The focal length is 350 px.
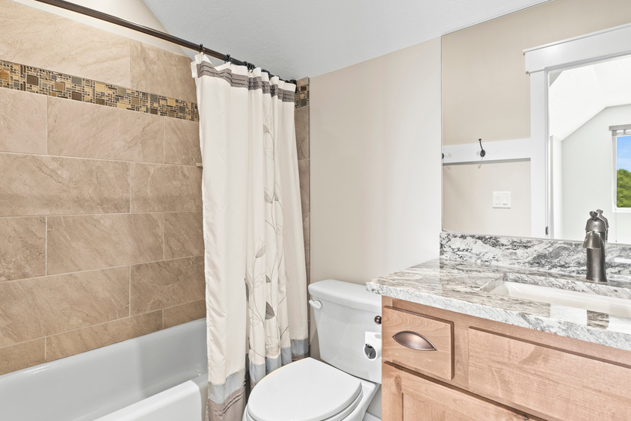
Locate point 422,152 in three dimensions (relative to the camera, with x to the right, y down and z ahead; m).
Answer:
(0.50, -0.28, 1.66)

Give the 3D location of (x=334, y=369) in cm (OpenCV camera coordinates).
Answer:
(8, 71, 160)

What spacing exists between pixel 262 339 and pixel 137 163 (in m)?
1.14

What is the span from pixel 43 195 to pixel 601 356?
204cm

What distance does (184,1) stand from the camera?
1.80 m

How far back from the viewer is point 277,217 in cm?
185

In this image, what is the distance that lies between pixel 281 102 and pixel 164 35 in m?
0.67

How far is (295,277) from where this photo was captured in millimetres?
1997

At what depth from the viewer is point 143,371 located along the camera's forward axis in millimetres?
1847

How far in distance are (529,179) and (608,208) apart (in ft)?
0.84

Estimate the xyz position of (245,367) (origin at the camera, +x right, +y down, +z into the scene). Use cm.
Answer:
(-34, 76, 172)

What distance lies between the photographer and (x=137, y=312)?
187 centimetres

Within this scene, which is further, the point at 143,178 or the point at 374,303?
the point at 143,178

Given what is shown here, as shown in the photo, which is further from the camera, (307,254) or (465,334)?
(307,254)

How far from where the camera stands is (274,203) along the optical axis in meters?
1.82

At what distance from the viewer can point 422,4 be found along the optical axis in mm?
1484

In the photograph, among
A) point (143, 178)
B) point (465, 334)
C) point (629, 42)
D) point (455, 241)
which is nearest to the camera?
point (465, 334)

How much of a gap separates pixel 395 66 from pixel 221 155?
3.15ft

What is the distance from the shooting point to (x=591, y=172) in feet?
4.18

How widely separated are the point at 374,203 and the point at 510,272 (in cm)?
71

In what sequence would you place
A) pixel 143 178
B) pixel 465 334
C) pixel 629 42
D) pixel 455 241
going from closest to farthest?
pixel 465 334, pixel 629 42, pixel 455 241, pixel 143 178

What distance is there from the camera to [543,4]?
4.38ft

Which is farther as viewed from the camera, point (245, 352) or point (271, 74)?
point (271, 74)
